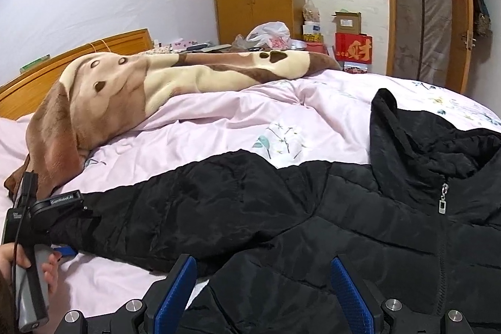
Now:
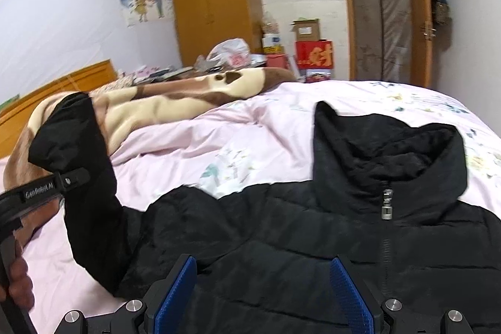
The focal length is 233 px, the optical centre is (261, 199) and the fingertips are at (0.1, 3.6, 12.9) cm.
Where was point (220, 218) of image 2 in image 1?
[283, 189]
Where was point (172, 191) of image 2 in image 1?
[228, 155]
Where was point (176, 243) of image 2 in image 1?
[231, 211]
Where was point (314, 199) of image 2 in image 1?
[375, 183]
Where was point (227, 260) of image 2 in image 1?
[290, 234]
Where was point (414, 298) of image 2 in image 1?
[465, 292]
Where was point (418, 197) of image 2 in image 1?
[468, 196]
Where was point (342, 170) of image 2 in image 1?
[401, 158]
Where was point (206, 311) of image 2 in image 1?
[263, 290]
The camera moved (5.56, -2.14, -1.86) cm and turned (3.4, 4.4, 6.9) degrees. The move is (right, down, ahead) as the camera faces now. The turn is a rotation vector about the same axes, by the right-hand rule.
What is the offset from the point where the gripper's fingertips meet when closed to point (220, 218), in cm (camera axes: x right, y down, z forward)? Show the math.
Match in image 1: (283, 189)
Lens distortion: small
Without the rotation = (283, 189) rotated by (-3.4, -4.4, -6.9) degrees = (265, 201)
Disparity in x = 265 - 220 = 45 px
Pixels from centre = 265 - 261 = 4 px
Depth = (focal length * move right - pixels from centre * move ahead) / disparity = (233 * 5.56 - 4 * (-1.86)) / 45 = (1295.48 - (-7.44)) / 45 = 1302.92 / 45 = 29.0 cm
Right of the camera ~ -5.3 cm
Down from the camera ~ 2.4 cm
Offset = (right, down, depth) - fingertips = (-5.3, 2.4, 29.0) - (0.1, 3.6, 12.9) = (-5.4, -1.2, 16.1) cm
Is that point where the fingertips would close? no
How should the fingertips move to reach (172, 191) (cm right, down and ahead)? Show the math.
Match in image 1: (228, 155)
Lens distortion: too large to triangulate
Estimated depth ~ 31.6 cm
Right of the camera ~ -12.7 cm
Down from the camera ~ -1.1 cm
Offset = (right, down, depth) - fingertips = (-12.7, -1.1, 31.6) - (0.1, 3.6, 12.9) = (-12.8, -4.7, 18.7) cm
Is that point where the fingertips would close? no
